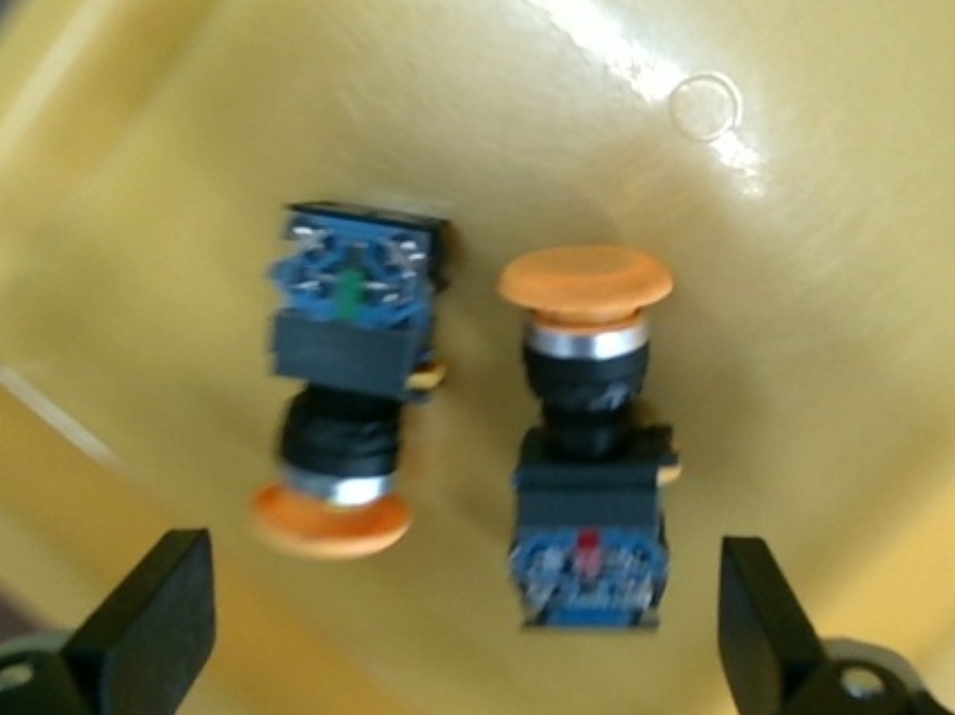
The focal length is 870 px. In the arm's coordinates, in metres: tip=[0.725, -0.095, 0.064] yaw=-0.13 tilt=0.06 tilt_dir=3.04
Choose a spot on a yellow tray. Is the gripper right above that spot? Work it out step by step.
Yellow tray: pixel (832, 3)
Going straight down, the gripper lands at: (502, 445)
Gap right in the picture ~ 0.080 m
Gap up in the picture ~ 0.109 m
Picture right, in the arm's axes = (cos(yaw), sin(yaw)) = (cos(-0.13), sin(-0.13)) = (0.992, -0.130)
Picture up, in the arm's axes = (-sin(yaw), cos(yaw)) = (0.130, 0.992)
Move = gap right * picture right + gap up * picture up = 0.080 * (0.992, -0.130) + 0.109 * (0.130, 0.992) = (0.094, 0.098) m
Goal = tip + move = (0.725, -0.095) + (0.094, 0.098) = (0.819, 0.003) m
Length of the move = sqrt(0.094**2 + 0.098**2) = 0.136 m
Lined up (within 0.02 m)? 0.136 >= 0.02, so no
